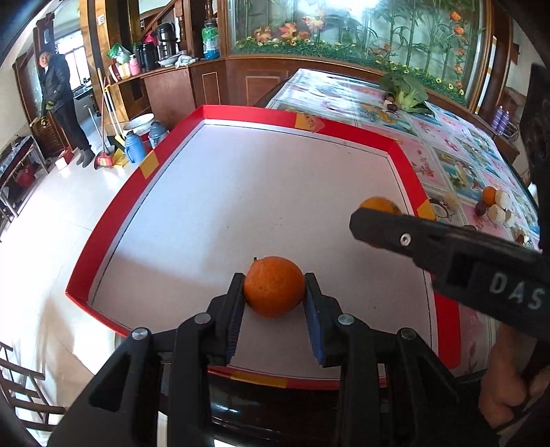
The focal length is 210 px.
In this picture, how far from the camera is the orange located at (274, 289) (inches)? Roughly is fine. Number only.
4
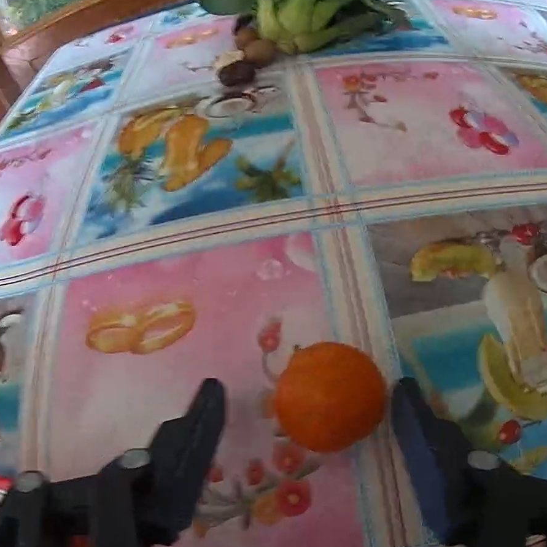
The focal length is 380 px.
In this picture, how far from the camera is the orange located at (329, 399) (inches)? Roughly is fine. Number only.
4
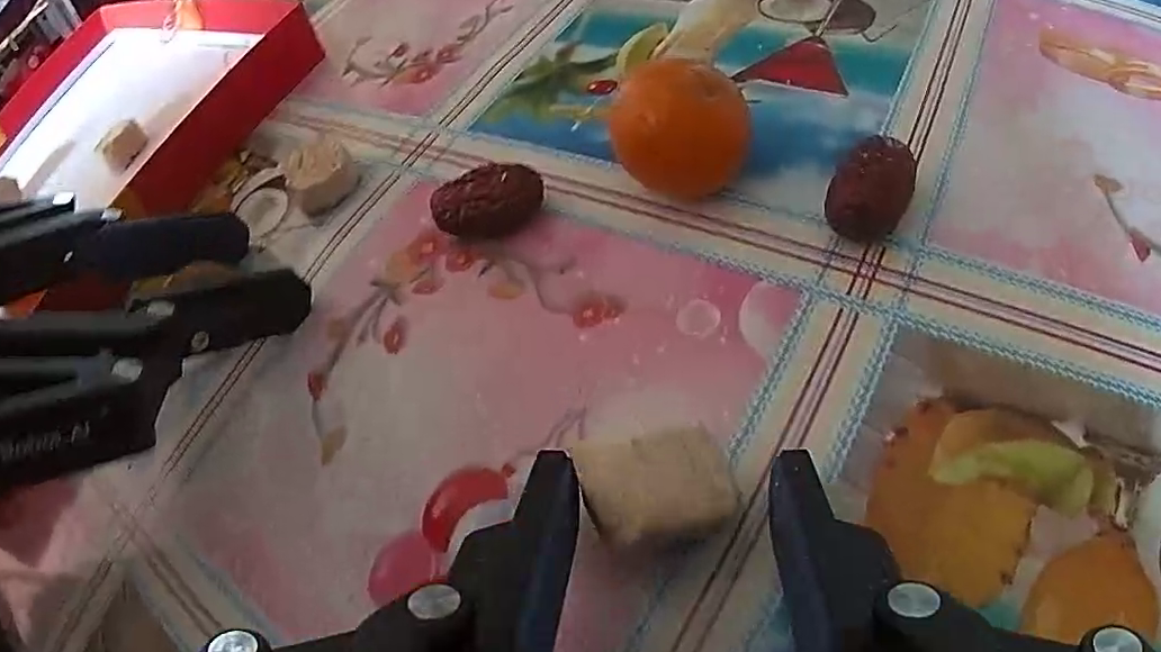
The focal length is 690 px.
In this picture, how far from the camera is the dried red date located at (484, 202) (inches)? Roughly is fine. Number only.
7
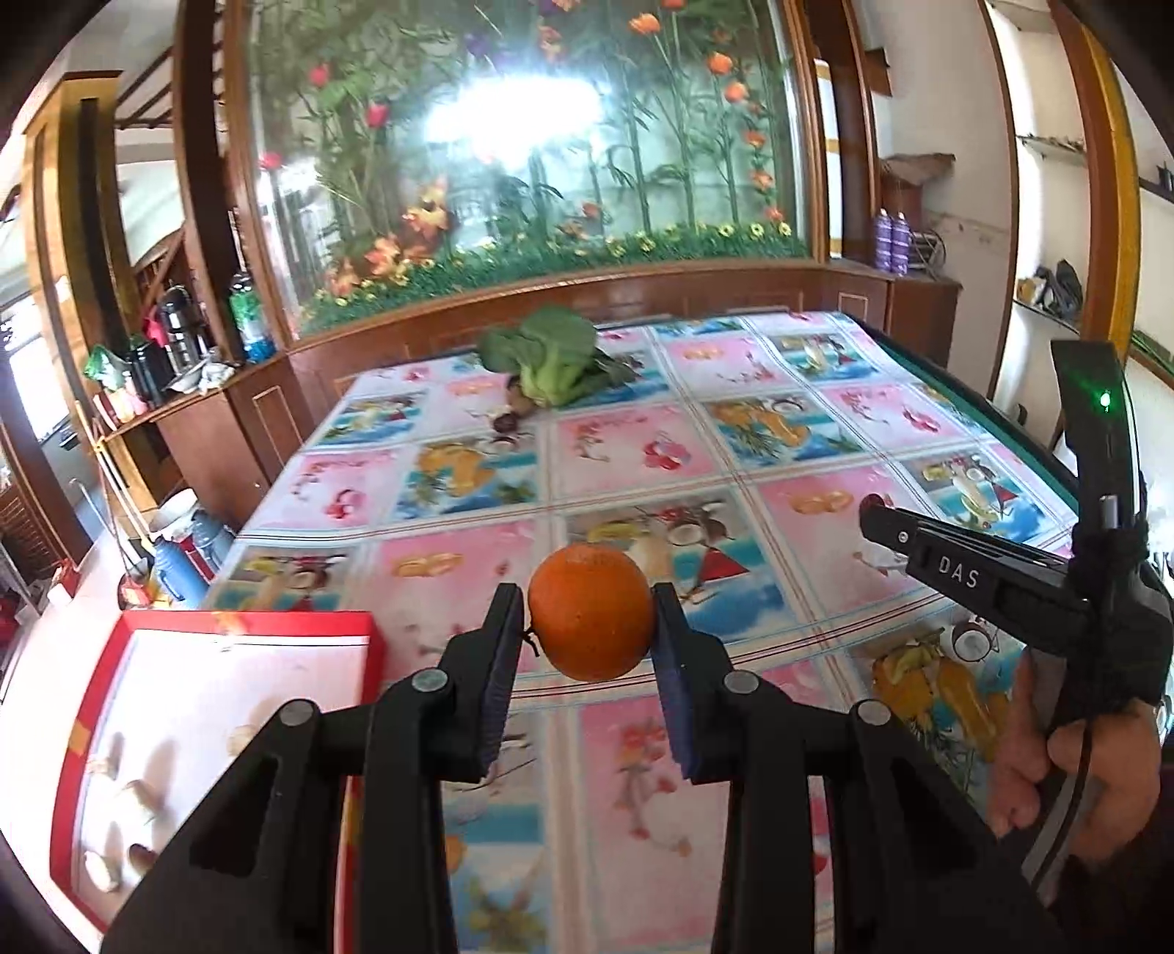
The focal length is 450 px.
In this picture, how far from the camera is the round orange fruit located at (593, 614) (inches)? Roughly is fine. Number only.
4
